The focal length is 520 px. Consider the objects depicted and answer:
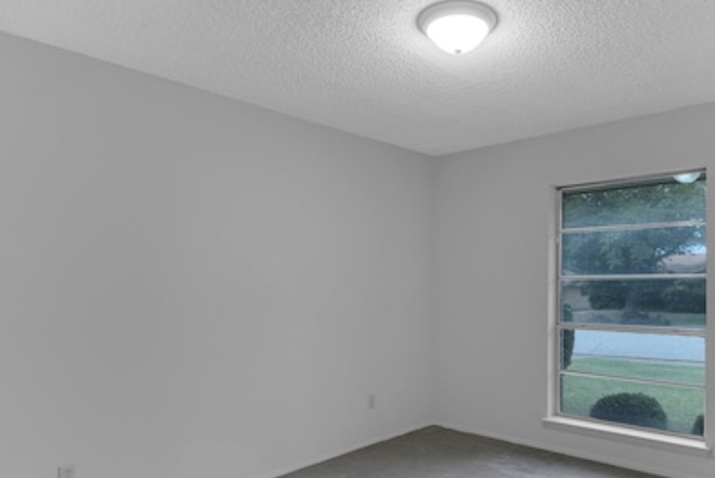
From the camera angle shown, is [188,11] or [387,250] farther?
[387,250]

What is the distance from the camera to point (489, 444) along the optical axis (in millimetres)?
4103

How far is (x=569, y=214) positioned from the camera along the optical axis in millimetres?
4143

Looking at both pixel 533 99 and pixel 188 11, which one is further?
pixel 533 99

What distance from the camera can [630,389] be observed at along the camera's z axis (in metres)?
3.70

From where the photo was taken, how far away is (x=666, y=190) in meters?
3.54

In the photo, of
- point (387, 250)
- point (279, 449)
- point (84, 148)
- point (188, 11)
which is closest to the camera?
point (188, 11)

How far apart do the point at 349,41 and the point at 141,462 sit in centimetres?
259

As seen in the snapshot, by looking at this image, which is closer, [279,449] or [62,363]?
[62,363]

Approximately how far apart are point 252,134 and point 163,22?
1138 mm

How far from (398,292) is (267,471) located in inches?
71.6

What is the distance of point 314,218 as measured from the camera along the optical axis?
13.4 feet

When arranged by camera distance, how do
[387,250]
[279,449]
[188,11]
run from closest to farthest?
[188,11]
[279,449]
[387,250]

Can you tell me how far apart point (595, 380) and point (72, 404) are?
355cm

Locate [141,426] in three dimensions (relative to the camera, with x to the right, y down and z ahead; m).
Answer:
(-1.21, 1.09, 3.11)

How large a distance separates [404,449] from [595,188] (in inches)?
103

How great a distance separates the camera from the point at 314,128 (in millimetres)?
4118

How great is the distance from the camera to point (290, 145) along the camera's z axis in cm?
397

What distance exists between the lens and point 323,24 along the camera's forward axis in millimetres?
2565

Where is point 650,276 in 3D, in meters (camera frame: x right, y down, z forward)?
(2.18, 0.27, 3.55)

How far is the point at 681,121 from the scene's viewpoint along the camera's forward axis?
3.35 metres

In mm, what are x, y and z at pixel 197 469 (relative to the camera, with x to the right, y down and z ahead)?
(-972, 1448, 3302)

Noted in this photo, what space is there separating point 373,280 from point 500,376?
1.40 m
